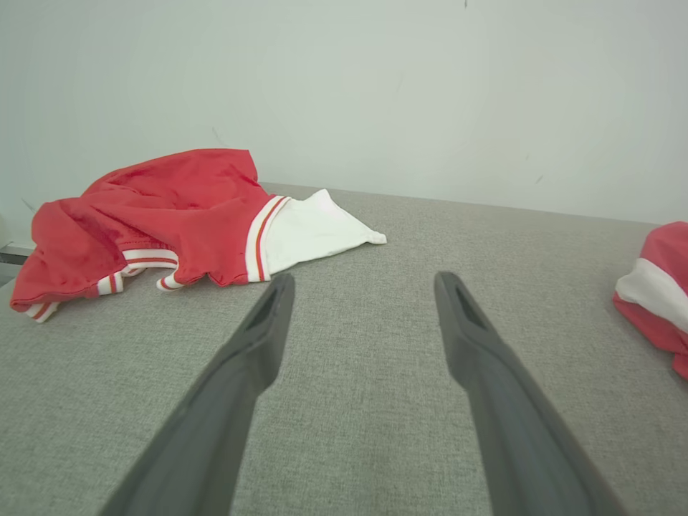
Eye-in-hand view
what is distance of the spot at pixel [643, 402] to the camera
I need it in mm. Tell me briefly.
Relative to the camera, the spot at pixel [643, 402] sits at a depth of 201mm.
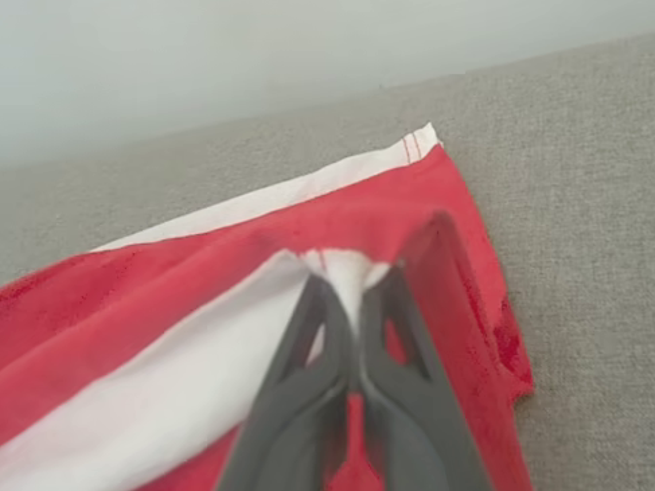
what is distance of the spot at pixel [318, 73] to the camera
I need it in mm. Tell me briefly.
Relative to the camera, the spot at pixel [318, 73] sits at a depth of 539mm.
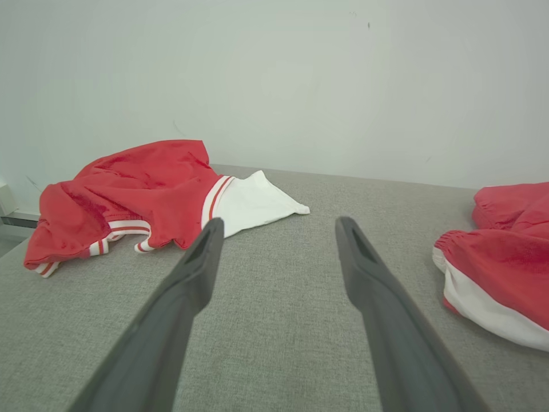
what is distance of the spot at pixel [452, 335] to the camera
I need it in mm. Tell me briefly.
Relative to the camera, the spot at pixel [452, 335] sits at a depth of 210mm.
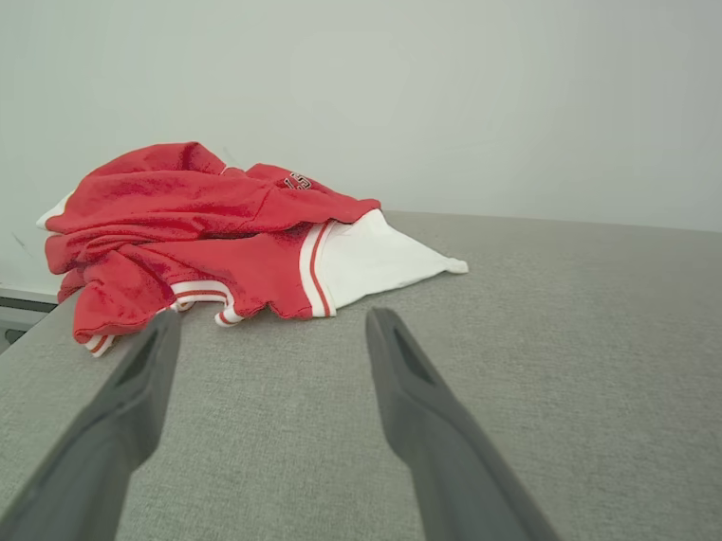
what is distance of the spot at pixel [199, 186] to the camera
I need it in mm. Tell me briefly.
Relative to the camera, the spot at pixel [199, 186] sits at a depth of 374mm.
